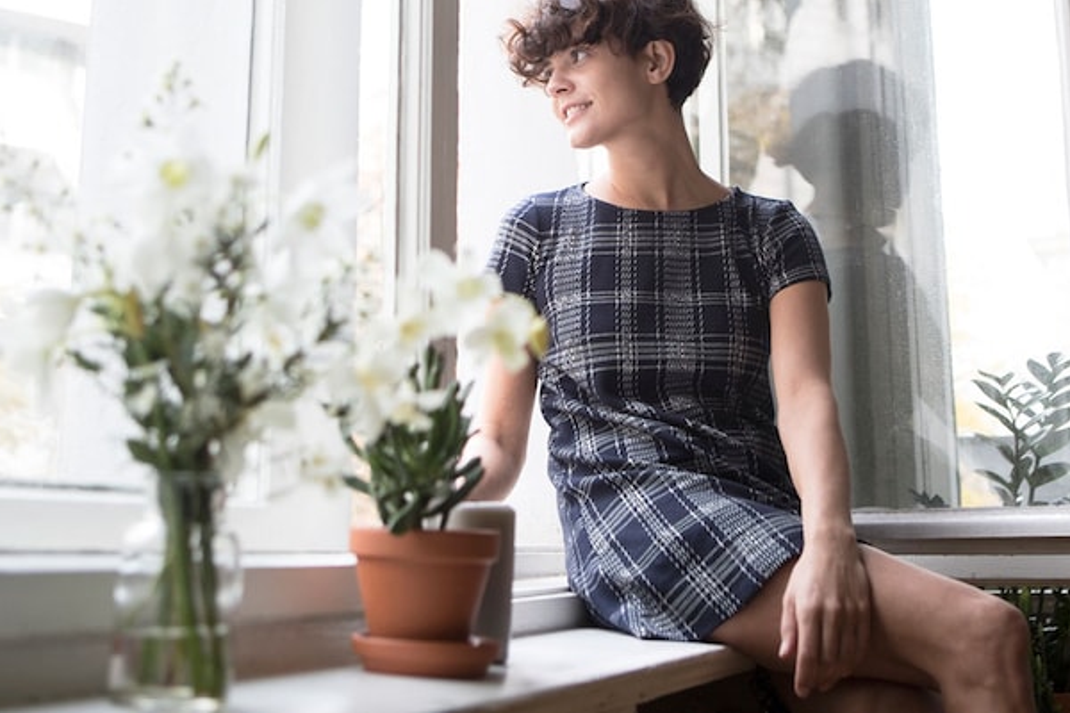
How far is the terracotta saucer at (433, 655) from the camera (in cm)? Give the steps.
Opposite edges: (354, 653), (496, 658)
True size ≈ 11.9 cm
Size in pixels = √((496 − 354)² + (658 − 653)²) = 142 px
Focal length ≈ 1360 px
Distance from the camera = focal length × true size / size in pixels = 1360 × 11.9 / 142 = 114.0 cm
